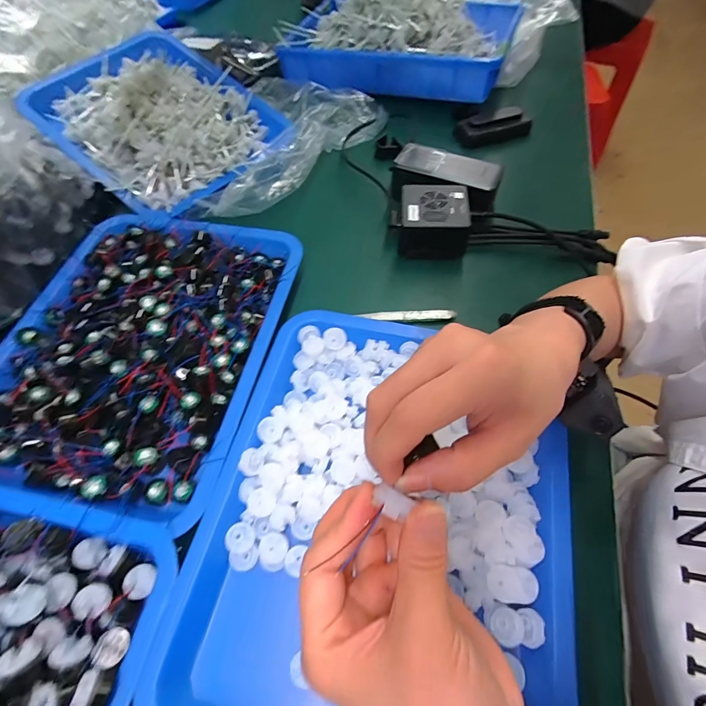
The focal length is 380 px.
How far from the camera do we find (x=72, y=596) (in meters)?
0.255

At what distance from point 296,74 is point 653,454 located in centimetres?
76.3

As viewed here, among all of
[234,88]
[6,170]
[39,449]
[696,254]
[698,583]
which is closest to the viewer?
[698,583]

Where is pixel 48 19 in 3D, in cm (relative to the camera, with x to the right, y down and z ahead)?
(-46.6, -51.1, 57.7)

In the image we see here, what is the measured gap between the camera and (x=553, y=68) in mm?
736

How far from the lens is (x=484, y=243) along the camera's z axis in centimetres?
44.7

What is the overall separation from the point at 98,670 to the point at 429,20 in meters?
0.844

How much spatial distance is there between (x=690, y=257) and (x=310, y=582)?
33.4 centimetres

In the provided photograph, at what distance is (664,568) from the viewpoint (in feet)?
0.773

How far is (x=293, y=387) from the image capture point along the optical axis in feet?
1.148

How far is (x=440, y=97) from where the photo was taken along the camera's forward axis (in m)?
0.607

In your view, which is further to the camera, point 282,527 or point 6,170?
point 6,170

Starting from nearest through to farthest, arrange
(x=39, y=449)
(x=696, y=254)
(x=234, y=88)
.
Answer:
(x=696, y=254)
(x=39, y=449)
(x=234, y=88)

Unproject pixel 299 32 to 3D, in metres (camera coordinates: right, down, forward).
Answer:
(-0.090, -0.541, 0.634)

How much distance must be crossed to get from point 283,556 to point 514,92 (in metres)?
0.820

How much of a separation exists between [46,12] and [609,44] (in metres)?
2.051

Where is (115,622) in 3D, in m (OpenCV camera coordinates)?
(-0.162, 0.183, 0.256)

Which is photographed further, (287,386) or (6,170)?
(6,170)

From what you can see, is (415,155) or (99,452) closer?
(99,452)

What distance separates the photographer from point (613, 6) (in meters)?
1.463

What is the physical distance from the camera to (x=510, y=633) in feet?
0.802

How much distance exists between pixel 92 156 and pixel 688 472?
69.5cm

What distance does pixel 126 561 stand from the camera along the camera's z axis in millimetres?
276
